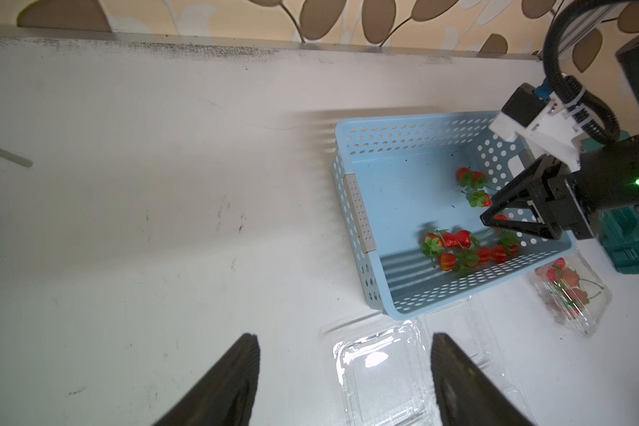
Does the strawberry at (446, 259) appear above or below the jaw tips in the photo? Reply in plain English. The strawberry at (446, 259) appears above the jaw tips in the photo.
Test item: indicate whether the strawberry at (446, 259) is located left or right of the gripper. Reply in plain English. Right.
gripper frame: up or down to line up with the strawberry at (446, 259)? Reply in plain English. Move the gripper down.
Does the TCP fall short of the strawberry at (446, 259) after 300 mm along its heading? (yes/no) No.
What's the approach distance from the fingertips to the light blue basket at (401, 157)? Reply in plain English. The light blue basket is 321 mm ahead.
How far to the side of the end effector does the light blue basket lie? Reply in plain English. 89 mm to the right, more or less.
